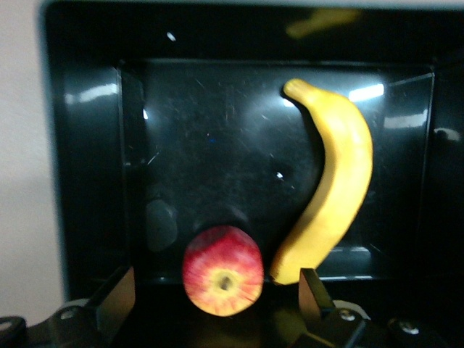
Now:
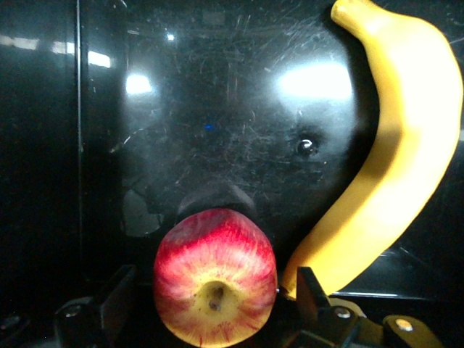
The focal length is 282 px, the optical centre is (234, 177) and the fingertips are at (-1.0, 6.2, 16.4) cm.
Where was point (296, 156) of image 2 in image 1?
[272, 185]
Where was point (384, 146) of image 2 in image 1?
[328, 177]
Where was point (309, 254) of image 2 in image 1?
[286, 251]
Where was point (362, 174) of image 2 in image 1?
[316, 195]
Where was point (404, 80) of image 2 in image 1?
[334, 134]
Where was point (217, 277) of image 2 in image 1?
[224, 269]
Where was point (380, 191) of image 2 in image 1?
[326, 207]
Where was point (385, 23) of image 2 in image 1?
[318, 98]
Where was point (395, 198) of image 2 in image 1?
[336, 211]
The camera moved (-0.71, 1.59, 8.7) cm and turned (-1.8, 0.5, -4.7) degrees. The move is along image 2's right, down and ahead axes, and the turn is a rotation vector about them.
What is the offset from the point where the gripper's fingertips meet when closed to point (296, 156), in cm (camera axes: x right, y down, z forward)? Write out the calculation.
Same point in image 1: (272, 185)
Lens distortion: small
Without the rotation = (272, 185) rotated by (1.8, -0.5, 4.7) degrees = (269, 179)
Disparity in x = 269 − 296 = -27 px
Pixels from centre = 269 − 234 = 35 px
Depth = (focal length × move right − pixels from centre × move ahead) / disparity = (282 × (-0.71) − 35 × 8.7) / (-27) = (-200.22 − 304.5) / (-27) = -504.72 / (-27) = 18.7 cm
Right of the camera = (x − centre x) × depth / focal length = (296 − 234) × 18.7 / 282 = 4.1 cm
Down from the camera = (y − centre y) × depth / focal length = (156 − 177) × 18.7 / 282 = -1.4 cm
From the fingertips = (right, down, depth) − fingertips = (4.1, -1.4, 18.7) − (-1.0, 6.2, 16.4) = (5.1, -7.6, 2.3) cm
Between the fingers? no
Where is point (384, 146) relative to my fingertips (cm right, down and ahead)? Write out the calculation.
Same point in image 1: (328, 177)
Lens distortion: small
Without the rotation = (328, 177) rotated by (1.8, -0.5, 4.7) degrees = (325, 176)
Disparity in x = 325 − 384 = -59 px
Pixels from centre = 325 − 234 = 91 px
Depth = (focal length × move right − pixels from centre × move ahead) / disparity = (282 × (-0.71) − 91 × 8.7) / (-59) = (-200.22 − 791.7) / (-59) = -991.92 / (-59) = 16.8 cm
Right of the camera = (x − centre x) × depth / focal length = (384 − 234) × 16.8 / 282 = 8.9 cm
Down from the camera = (y − centre y) × depth / focal length = (146 − 177) × 16.8 / 282 = -1.8 cm
From the fingertips = (right, down, depth) − fingertips = (8.9, -1.8, 16.8) − (-1.0, 6.2, 16.4) = (9.9, -8.0, 0.4) cm
Between the fingers? no
